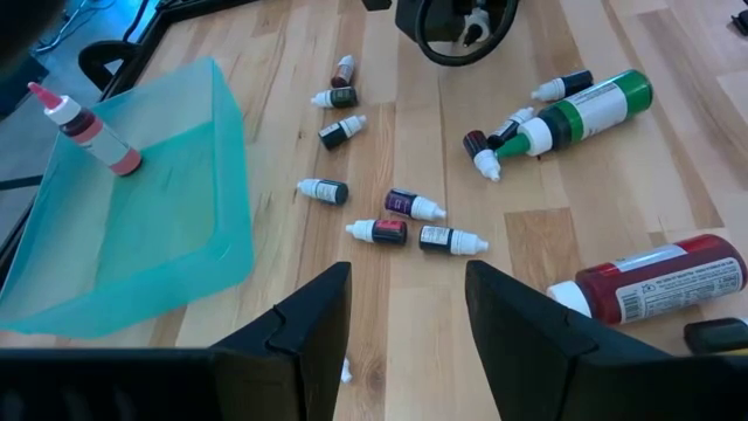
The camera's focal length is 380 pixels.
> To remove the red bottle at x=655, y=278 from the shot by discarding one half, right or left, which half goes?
Right.
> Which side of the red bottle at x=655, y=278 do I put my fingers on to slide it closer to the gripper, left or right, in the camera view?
Right.
